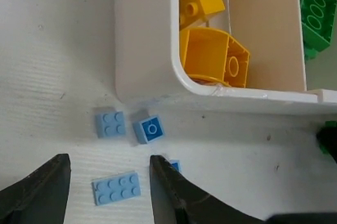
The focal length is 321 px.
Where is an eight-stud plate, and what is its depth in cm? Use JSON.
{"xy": [116, 187], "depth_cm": 21.2}
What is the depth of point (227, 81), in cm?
21.2
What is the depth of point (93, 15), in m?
0.216
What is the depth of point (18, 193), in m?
0.095
